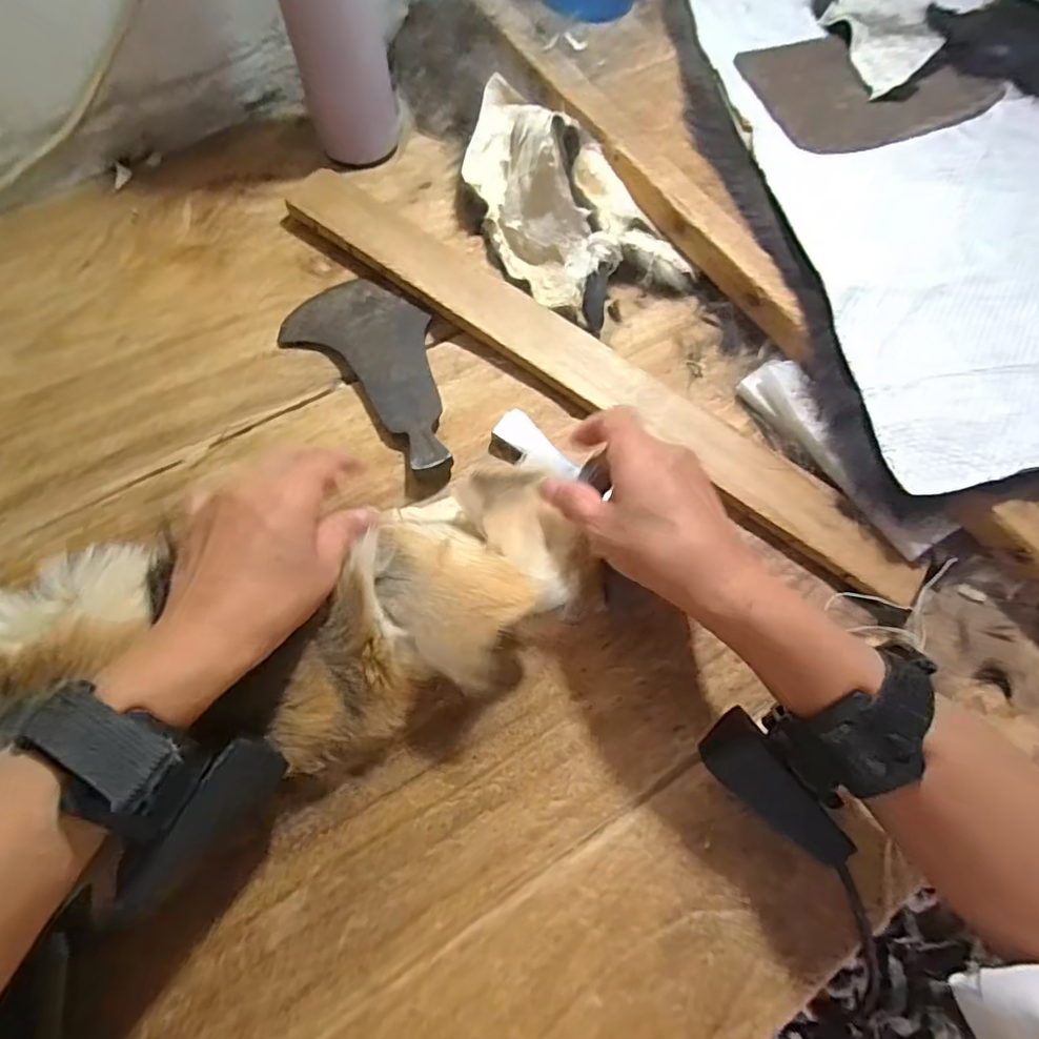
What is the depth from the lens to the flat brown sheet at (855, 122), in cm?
47.2
